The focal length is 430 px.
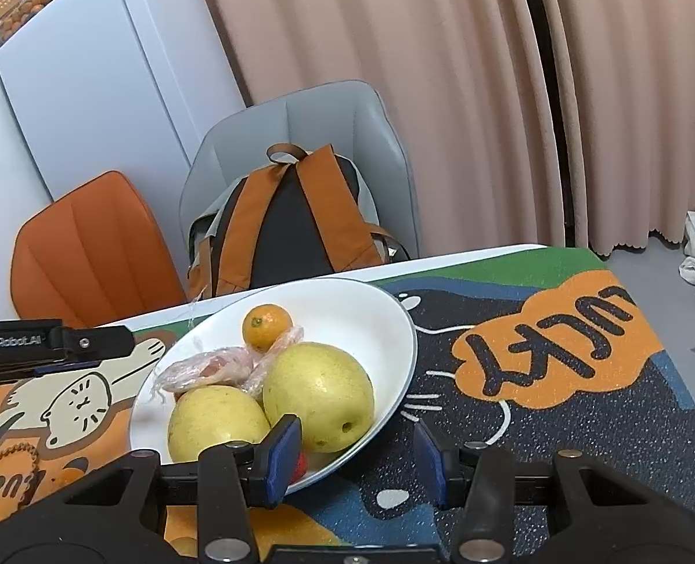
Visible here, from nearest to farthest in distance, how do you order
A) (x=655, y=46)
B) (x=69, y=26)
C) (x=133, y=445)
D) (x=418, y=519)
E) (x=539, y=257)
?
(x=418, y=519) → (x=133, y=445) → (x=539, y=257) → (x=69, y=26) → (x=655, y=46)

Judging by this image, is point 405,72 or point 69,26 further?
point 405,72

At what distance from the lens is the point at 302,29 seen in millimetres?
1219

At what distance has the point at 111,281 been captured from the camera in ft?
3.343

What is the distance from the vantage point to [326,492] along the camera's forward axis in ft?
0.732

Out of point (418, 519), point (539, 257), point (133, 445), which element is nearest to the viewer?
point (418, 519)

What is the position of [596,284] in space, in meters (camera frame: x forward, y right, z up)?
(0.303, 0.196, 0.002)

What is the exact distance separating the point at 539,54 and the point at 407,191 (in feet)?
2.922

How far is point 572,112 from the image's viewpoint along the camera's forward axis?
1.203 metres

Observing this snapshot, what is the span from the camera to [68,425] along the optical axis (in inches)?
13.85

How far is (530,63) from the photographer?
1152mm

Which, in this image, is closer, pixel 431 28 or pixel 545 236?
pixel 431 28

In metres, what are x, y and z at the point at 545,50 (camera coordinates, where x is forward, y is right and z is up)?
(1.157, 0.630, 0.767)

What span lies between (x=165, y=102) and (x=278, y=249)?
58.3 cm

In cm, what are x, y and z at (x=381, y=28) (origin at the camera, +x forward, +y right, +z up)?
(117.7, 9.9, 79.2)

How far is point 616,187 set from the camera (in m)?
1.324

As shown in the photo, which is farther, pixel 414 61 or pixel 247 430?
pixel 414 61

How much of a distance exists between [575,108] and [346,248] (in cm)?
106.8

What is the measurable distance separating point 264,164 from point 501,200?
0.967m

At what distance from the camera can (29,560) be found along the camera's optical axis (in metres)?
0.040

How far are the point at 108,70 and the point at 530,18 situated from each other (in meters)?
1.192

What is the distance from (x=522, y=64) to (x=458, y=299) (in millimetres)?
1185

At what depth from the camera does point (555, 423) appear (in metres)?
0.215
